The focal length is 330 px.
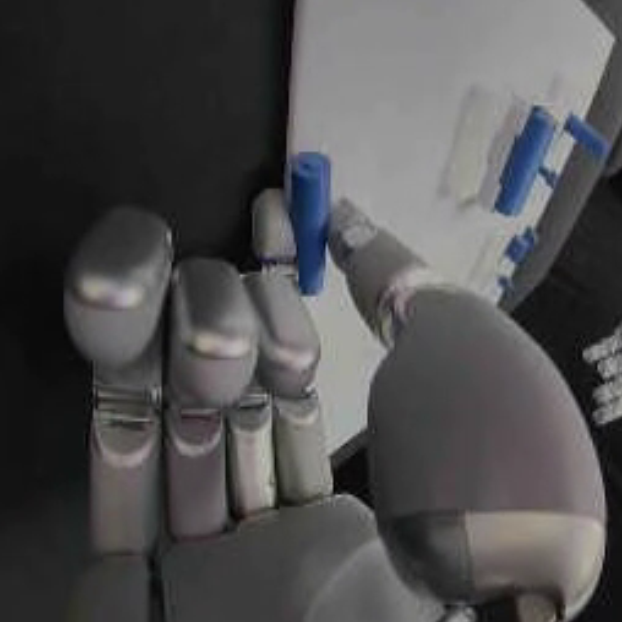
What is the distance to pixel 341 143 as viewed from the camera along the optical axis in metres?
0.13

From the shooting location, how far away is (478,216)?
0.808ft

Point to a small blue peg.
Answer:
[307, 214]

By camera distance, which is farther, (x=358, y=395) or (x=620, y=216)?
(x=620, y=216)

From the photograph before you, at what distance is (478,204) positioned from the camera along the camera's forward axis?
0.23 meters

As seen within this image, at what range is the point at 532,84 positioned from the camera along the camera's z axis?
18.3cm

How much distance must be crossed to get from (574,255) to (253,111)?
5.784 feet

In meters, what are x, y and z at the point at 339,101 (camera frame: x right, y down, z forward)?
(0.010, -0.066, 0.119)

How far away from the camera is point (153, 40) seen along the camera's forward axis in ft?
0.25

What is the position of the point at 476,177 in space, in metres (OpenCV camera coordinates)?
(0.117, -0.076, 0.208)

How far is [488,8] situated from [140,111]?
168mm

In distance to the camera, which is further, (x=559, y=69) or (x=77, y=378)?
(x=559, y=69)

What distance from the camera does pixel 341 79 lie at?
0.375 feet

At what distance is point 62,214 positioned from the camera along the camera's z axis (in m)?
0.09

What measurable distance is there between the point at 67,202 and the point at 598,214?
95.66 inches

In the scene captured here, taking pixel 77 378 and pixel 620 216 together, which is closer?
pixel 77 378

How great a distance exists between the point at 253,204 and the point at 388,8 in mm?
83

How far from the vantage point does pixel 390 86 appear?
0.13 metres
